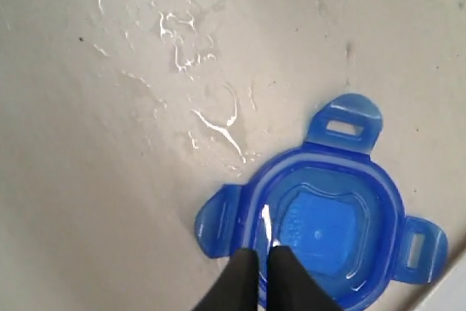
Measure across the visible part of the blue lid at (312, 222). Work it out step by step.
Actual size: about 8.9 cm
Edges: (277, 155), (359, 310)
Size in pixels = sqrt((359 - 277)^2 + (310 - 155)^2) = 175 px
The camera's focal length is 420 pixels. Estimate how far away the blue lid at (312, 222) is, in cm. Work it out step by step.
Depth = focal length * actual size / size in pixels = 420 * 8.9 / 175 = 21.4 cm
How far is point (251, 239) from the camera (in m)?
0.194
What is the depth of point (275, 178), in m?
0.194
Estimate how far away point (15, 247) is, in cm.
17.4
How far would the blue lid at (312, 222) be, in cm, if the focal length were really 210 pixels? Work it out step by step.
Depth = focal length * actual size / size in pixels = 210 * 8.9 / 175 = 10.7 cm
